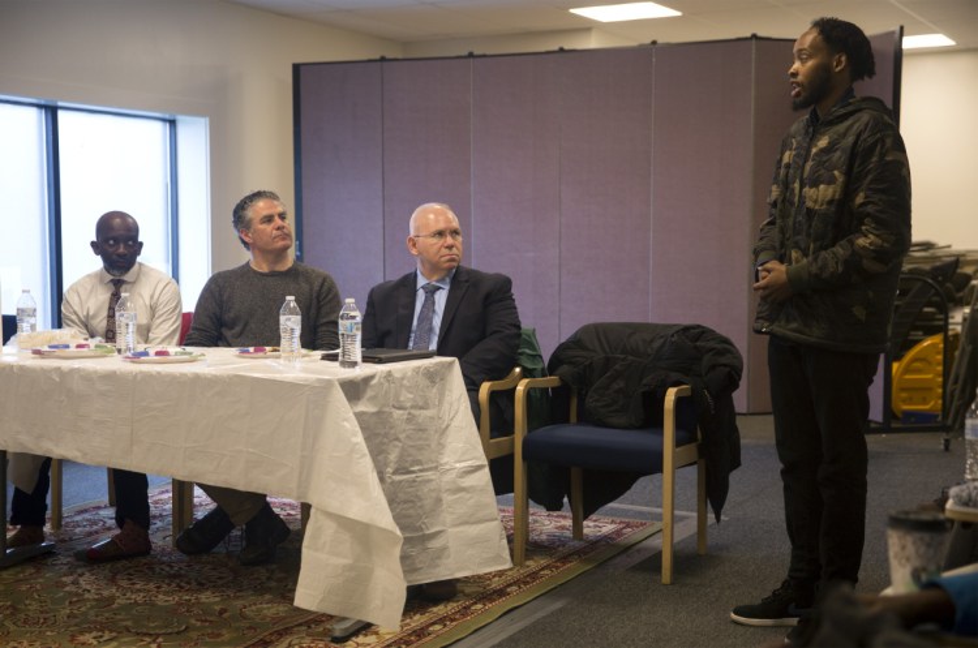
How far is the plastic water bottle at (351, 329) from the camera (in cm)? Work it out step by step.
Edges: (349, 298), (349, 367)
Physical size ≈ 20.5 cm
Size in pixels = 367 - 298 = 69 px
Focal length ≈ 1170 px
Depth = focal length · physical size / size in pixels = 1170 · 20.5 / 69 = 347.6 cm
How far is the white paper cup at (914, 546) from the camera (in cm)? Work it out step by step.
Edges: (910, 509), (910, 591)
Physical size ≈ 11.3 cm
Size in pixels = 591 - 509 = 82 px
Depth = focal length · physical size / size in pixels = 1170 · 11.3 / 82 = 161.2 cm
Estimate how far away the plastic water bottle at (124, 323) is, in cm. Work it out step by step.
Edges: (126, 292), (126, 355)
Physical size ≈ 21.6 cm
Size in pixels = 355 - 292 = 63 px
Depth = focal length · physical size / size in pixels = 1170 · 21.6 / 63 = 401.1 cm
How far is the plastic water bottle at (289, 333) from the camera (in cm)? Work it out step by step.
Edges: (290, 295), (290, 363)
Physical size ≈ 21.5 cm
Size in pixels = 363 - 295 = 68 px
Depth = focal length · physical size / size in pixels = 1170 · 21.5 / 68 = 369.9 cm
